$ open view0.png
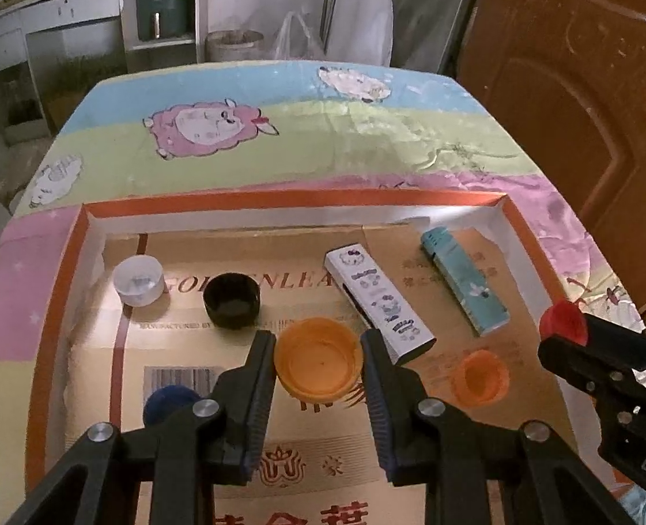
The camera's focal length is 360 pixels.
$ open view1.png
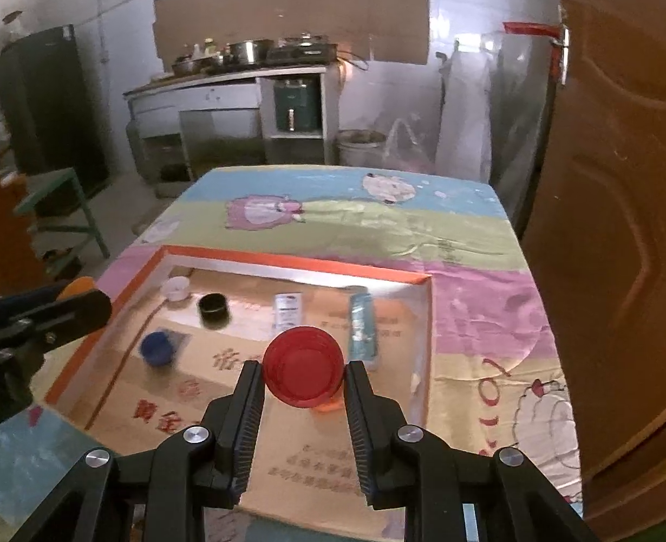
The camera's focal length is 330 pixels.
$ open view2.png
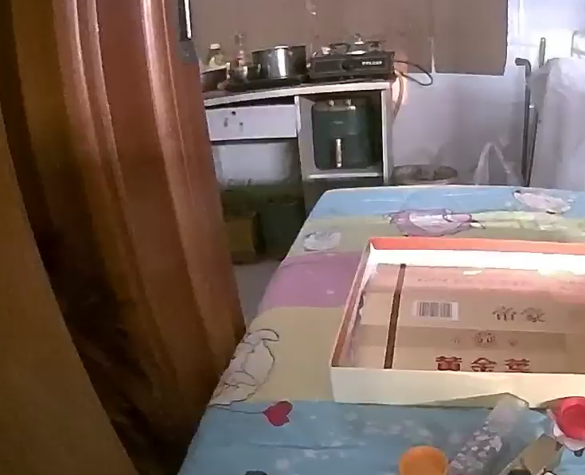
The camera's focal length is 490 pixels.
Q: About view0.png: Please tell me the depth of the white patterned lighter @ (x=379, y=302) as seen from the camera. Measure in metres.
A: Estimated at 0.185m.
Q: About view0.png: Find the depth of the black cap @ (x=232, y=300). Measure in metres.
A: 0.185m from the camera.
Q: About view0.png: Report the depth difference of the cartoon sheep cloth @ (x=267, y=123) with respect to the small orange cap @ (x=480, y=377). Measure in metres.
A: 0.147m behind.
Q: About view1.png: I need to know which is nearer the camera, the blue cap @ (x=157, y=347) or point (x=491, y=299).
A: The nearer one is the blue cap @ (x=157, y=347).
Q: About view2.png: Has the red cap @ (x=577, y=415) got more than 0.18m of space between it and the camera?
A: Yes.
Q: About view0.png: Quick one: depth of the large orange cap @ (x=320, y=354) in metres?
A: About 0.115m from the camera.
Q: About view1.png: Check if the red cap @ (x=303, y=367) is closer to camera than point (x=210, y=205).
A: Yes.
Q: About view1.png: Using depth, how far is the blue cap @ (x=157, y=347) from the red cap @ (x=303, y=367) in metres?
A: I get 0.201m.
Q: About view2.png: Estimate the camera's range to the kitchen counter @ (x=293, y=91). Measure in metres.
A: 1.780m from the camera.
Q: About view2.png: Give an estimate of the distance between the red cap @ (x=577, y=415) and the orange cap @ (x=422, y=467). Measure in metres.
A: It's about 0.118m.
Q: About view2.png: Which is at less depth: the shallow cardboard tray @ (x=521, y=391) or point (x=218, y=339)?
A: The shallow cardboard tray @ (x=521, y=391) is nearer.
